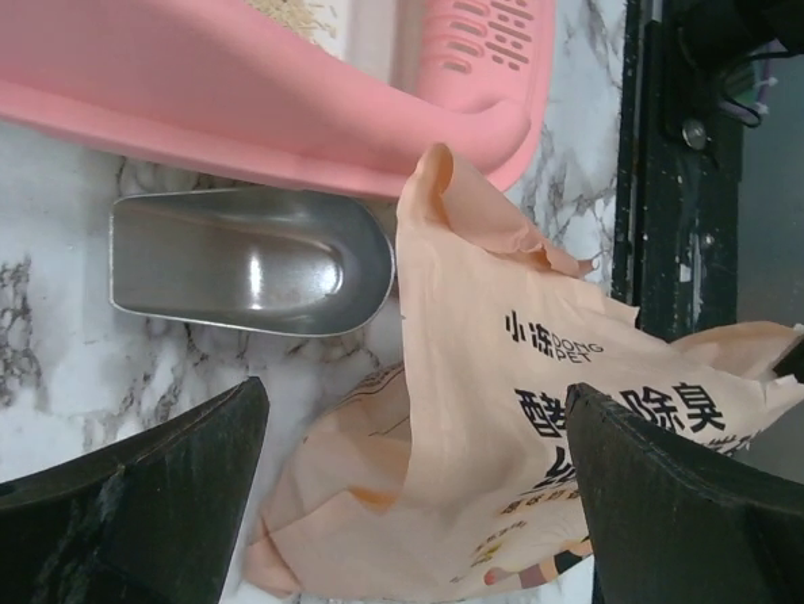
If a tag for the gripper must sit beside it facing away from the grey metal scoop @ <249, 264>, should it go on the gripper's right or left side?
right

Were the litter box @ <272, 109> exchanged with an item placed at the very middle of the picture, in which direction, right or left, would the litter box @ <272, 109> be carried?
right

